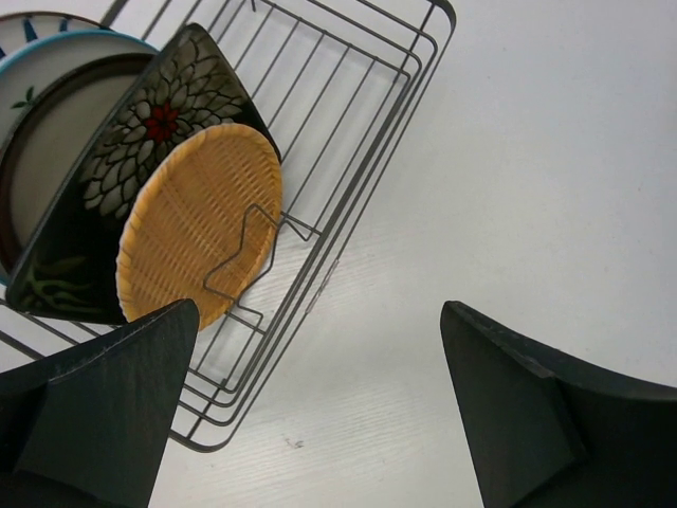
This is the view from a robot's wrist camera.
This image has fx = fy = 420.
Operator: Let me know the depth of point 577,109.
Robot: Around 44.8 cm
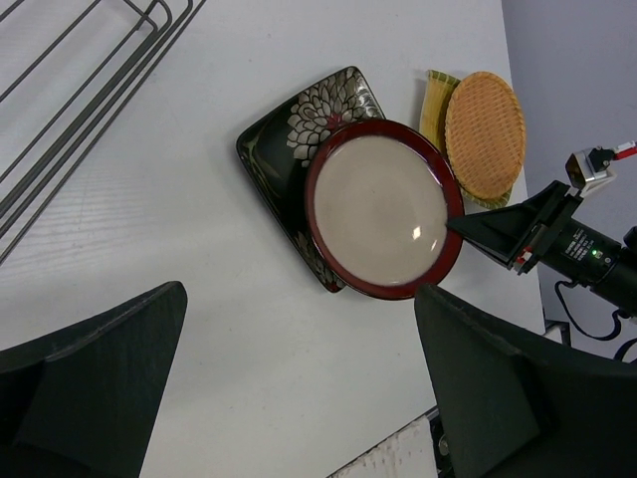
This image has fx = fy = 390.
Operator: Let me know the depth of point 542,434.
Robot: Around 6.8 cm
